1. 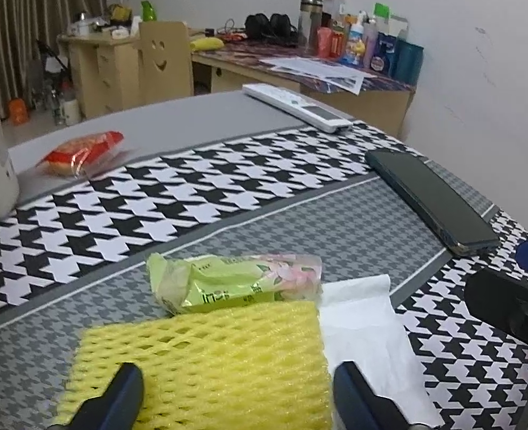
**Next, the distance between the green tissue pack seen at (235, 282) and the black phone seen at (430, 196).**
Approximately 9 inches.

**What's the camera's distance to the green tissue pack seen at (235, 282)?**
About 6 inches from the camera.

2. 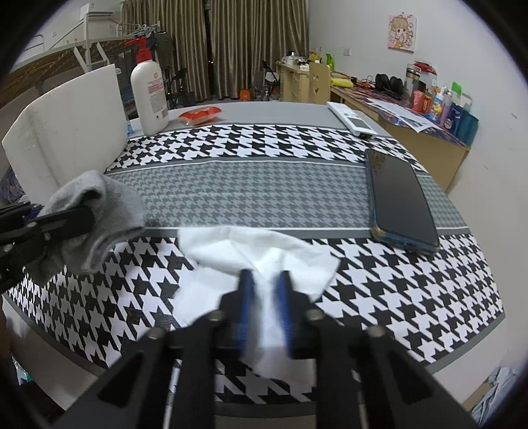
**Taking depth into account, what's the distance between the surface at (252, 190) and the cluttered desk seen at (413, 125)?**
Close to 23 inches.

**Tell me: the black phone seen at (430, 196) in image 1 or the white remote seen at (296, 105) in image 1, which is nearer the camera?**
I'd say the black phone.

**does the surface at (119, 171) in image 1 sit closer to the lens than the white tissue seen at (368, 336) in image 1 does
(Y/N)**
N

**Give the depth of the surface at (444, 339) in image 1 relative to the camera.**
The camera is 7 inches from the surface at (444, 339) in image 1.

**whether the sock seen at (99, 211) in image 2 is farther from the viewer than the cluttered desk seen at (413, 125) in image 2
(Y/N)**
N

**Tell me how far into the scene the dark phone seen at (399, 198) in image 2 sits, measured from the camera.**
That's 7 inches.

